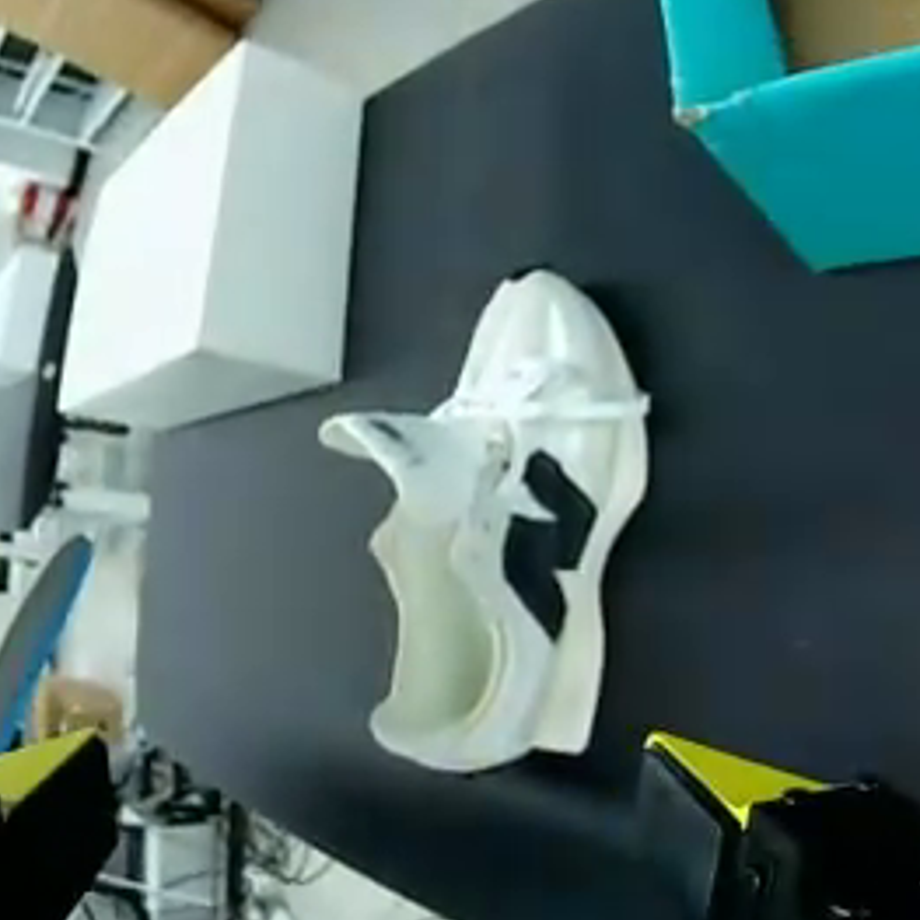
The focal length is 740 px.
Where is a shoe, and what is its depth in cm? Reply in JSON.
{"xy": [498, 557], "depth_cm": 36.2}
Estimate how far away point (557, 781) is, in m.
0.41
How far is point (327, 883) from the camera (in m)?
1.72
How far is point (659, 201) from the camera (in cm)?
40.7
